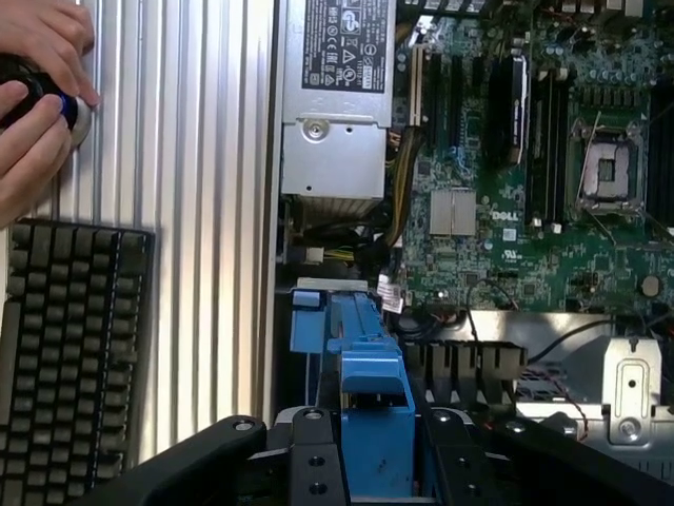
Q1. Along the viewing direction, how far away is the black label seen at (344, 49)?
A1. Depth: 25.1 cm.

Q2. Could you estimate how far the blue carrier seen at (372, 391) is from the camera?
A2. The blue carrier seen at (372, 391) sits about 11.9 cm away.

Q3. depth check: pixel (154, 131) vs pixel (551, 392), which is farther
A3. Farther: pixel (154, 131)

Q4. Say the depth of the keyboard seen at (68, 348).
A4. 37.7 cm or so.

